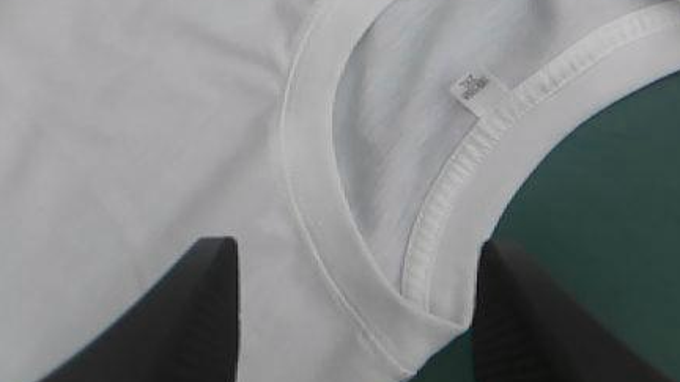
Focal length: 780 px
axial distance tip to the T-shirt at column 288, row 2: 19 centimetres
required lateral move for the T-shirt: left
